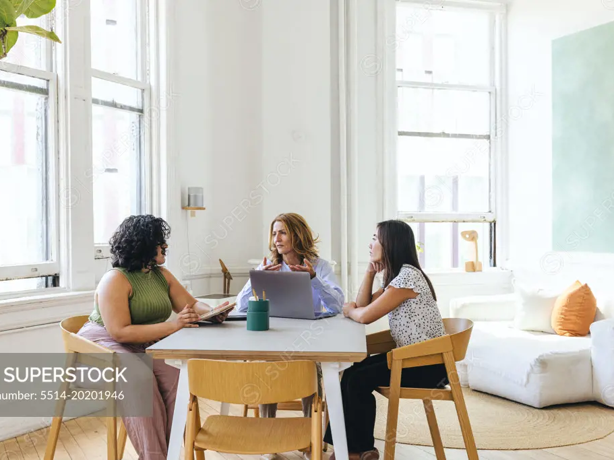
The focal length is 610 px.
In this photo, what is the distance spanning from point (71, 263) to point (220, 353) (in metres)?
2.05

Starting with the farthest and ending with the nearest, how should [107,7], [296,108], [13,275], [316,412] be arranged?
[296,108] > [107,7] > [13,275] > [316,412]

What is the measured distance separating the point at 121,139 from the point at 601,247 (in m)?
3.64

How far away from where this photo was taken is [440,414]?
146 inches

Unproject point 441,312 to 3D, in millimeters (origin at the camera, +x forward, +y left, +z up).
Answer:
(5408, -1197, -730)

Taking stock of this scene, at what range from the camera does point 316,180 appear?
4.95m

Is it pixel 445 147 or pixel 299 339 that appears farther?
pixel 445 147

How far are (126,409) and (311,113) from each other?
3.13 meters

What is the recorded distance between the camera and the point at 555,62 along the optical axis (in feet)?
16.7

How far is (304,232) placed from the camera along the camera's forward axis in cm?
325

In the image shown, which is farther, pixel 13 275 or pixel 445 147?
pixel 445 147

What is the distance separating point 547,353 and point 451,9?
11.0 ft

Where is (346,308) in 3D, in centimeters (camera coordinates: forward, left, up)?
(287, -19, -37)

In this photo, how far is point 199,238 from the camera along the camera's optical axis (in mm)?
4741

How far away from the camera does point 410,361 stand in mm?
2501

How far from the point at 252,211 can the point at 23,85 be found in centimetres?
202

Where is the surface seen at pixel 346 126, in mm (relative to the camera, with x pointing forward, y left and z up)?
(5117, -334, 868)

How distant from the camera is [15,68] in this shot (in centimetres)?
346

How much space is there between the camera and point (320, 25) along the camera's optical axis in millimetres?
4947

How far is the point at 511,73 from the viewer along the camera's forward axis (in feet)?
18.5

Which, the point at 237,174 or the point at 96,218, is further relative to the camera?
the point at 237,174

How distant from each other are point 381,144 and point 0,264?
10.3ft

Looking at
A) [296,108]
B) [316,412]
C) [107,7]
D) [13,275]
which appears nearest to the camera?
[316,412]
